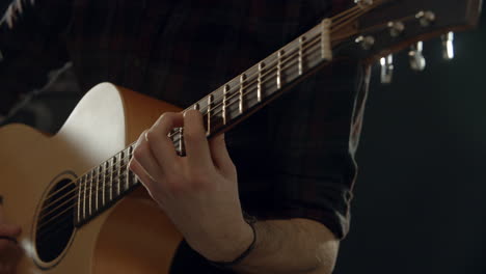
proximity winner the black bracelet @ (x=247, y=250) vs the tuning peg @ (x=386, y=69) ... tuning peg
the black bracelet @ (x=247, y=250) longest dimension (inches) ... 3
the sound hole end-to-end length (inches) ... 4
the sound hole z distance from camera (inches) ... 45
